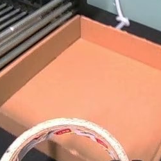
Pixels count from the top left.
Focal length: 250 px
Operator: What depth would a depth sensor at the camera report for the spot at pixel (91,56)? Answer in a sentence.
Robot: Relative to the camera, the spot at pixel (91,56) sits at a depth of 38.4cm.
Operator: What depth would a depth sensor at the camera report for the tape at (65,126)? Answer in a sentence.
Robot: Relative to the camera, the tape at (65,126) sits at a depth of 19.4cm.
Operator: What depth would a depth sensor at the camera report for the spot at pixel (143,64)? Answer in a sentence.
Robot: Relative to the camera, the spot at pixel (143,64) sits at a depth of 36.9cm.
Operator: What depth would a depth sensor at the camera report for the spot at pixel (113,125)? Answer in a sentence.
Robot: Relative to the camera, the spot at pixel (113,125) sits at a depth of 29.1cm.
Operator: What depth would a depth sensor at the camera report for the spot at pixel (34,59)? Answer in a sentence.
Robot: Relative to the camera, the spot at pixel (34,59) sits at a depth of 34.1cm.
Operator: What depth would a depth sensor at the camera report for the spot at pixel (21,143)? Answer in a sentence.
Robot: Relative to the camera, the spot at pixel (21,143) sits at a depth of 18.9cm.
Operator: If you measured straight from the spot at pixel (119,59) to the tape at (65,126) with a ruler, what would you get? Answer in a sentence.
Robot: The 3D distance between the spot at pixel (119,59) and the tape at (65,126) comes to 20.8cm.
